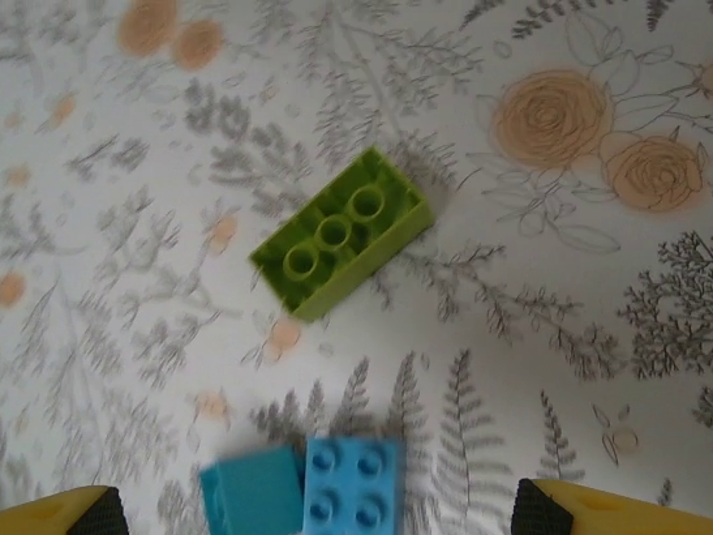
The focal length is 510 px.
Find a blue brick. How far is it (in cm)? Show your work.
Location: (353, 503)
Edge pixels: (304, 531), (402, 533)
Span in pixels = sqrt((402 - 304)^2 + (533 - 531)^2) = 98 px
True span ≈ 3.3 cm
Depth = focal length * true span / span in pixels = 510 * 3.3 / 98 = 17.2 cm
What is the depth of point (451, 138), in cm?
20.0
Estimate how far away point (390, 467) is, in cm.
16.7
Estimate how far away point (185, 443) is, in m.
0.22
